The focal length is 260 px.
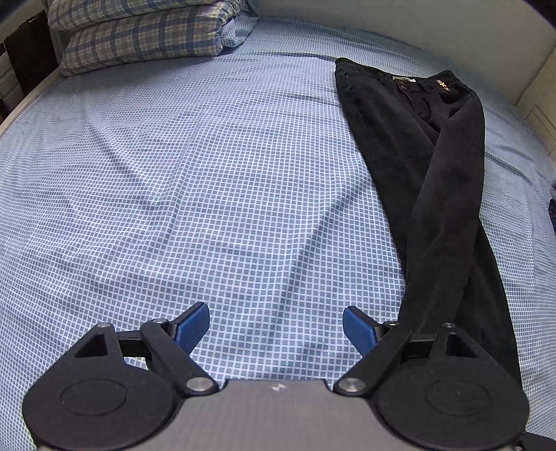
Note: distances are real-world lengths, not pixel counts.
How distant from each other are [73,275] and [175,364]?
8.34 inches

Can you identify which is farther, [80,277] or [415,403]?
[80,277]

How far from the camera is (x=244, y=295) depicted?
209 millimetres

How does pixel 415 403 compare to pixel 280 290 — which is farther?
pixel 280 290

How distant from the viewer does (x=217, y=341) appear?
0.621ft

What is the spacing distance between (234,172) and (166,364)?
0.749ft

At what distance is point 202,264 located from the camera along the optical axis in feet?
0.716

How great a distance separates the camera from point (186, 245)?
22.5cm

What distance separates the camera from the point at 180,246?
0.223 meters

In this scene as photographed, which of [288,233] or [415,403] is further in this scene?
[288,233]

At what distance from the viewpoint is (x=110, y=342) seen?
0.239 ft

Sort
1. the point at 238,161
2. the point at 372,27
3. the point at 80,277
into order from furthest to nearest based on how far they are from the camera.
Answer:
1. the point at 372,27
2. the point at 238,161
3. the point at 80,277

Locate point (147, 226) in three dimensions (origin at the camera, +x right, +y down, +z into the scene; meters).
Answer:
(-0.124, -0.015, 0.228)

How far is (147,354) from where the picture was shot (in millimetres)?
83

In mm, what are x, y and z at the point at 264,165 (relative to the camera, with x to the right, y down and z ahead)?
(-14, -83, 274)

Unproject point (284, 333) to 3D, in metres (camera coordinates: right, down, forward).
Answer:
(0.005, 0.073, 0.199)

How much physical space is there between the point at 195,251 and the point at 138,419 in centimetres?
18.9

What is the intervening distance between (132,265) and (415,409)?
9.11 inches

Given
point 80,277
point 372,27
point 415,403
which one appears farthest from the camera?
point 372,27

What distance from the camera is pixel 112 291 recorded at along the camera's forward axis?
197mm

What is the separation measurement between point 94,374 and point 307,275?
18.7 cm

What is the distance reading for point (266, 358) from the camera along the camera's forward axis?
0.614 feet

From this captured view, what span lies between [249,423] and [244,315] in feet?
0.519
